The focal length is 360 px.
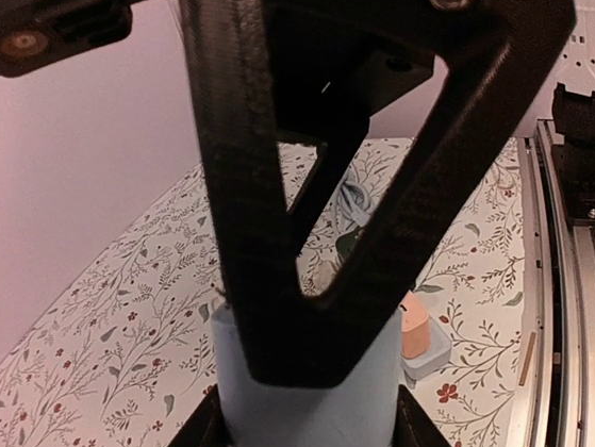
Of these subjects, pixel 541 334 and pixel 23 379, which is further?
pixel 23 379

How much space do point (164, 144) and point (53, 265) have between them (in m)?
0.361

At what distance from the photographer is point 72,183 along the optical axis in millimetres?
587

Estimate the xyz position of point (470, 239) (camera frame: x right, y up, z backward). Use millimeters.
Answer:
(204, -20, -394)

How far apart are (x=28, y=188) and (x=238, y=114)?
0.657 metres

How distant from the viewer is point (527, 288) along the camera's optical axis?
0.316 m

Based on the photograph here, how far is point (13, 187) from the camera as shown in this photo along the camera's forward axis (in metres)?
0.485

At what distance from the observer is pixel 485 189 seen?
45.7 centimetres

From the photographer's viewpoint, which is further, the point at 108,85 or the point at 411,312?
the point at 108,85

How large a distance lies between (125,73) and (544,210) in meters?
0.793

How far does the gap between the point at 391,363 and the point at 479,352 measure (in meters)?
0.268

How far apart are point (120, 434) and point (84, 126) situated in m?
0.543

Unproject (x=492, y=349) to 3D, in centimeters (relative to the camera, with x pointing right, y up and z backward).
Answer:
(17.3, -11.4, -27.9)

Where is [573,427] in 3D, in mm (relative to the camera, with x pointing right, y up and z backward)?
(212, -160, -193)

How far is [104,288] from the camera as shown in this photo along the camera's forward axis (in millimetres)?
544

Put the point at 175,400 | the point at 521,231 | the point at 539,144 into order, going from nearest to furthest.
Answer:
the point at 175,400 → the point at 521,231 → the point at 539,144

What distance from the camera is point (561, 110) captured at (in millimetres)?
339

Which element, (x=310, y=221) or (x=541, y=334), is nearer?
(x=310, y=221)

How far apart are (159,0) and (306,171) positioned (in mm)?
543

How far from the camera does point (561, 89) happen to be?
1.067 ft

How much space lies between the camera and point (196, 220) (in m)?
0.632

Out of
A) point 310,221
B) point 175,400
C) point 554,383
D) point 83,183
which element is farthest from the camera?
point 83,183

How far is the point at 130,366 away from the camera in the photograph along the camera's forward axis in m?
0.392
